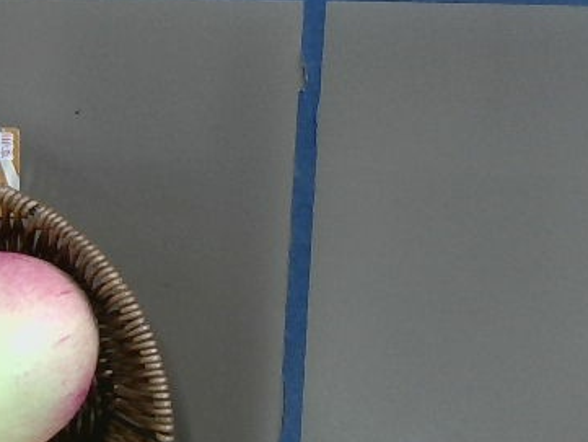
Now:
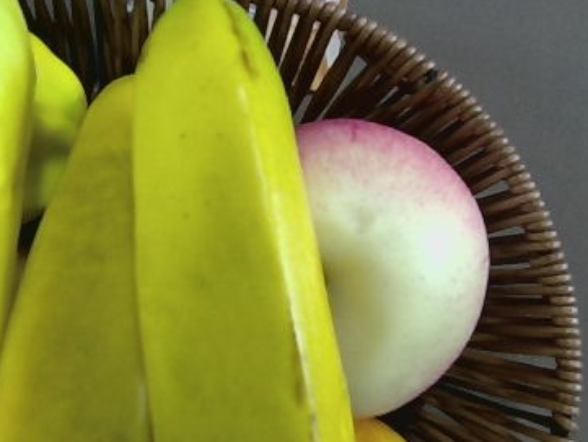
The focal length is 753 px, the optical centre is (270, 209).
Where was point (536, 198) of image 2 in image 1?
[118, 283]
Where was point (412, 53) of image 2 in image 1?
[19, 197]
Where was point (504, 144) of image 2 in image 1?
[90, 249]
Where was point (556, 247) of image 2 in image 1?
[138, 315]
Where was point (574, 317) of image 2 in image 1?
[156, 362]
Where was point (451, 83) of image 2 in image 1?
[47, 214]
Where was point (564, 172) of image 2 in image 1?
[192, 243]
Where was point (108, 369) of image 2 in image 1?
out of view
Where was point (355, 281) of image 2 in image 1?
out of view
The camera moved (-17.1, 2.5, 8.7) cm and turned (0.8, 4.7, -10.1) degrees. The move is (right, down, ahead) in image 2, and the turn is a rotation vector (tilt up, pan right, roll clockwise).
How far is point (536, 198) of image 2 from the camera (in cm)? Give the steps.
Match in image 1: (118, 283)
Lens distortion: small
Without the rotation = (118, 283) rotated by (-0.8, -4.7, 10.1) degrees = (41, 261)
Shift in x = 41 − 536 = -495 px
Pixels from centre = 41 − 270 = -229 px
Depth = (focal length × move right − pixels from centre × move ahead) / shift = (753 × (-17.1) − (-229) × 8.7) / (-495) = (-12876.3 − (-1992.3)) / (-495) = -10884 / (-495) = 22.0 cm
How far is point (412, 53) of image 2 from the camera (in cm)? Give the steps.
Match in image 1: (19, 197)
Lens distortion: small
Without the rotation = (19, 197) rotated by (-0.8, -4.7, 10.1) degrees = (-46, 157)
Shift in x = -46 − 412 = -458 px
Pixels from centre = -46 − 270 = -316 px
Depth = (focal length × move right − pixels from centre × move ahead) / shift = (753 × (-17.1) − (-316) × 8.7) / (-458) = (-12876.3 − (-2749.2)) / (-458) = -10127.1 / (-458) = 22.1 cm
